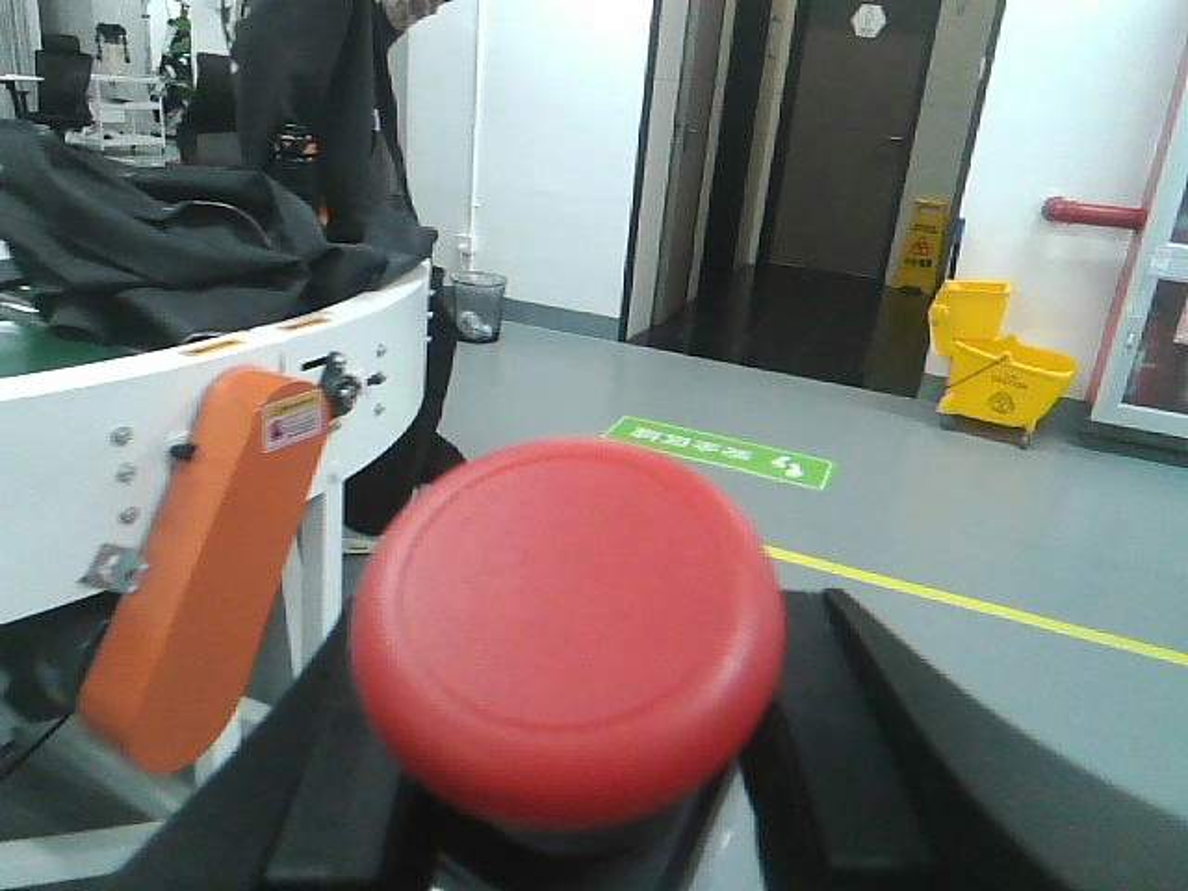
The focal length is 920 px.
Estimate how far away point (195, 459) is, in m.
1.002
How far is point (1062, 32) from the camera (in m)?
3.390
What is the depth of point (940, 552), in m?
2.586
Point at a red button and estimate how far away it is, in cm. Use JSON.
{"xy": [567, 626], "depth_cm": 7.6}
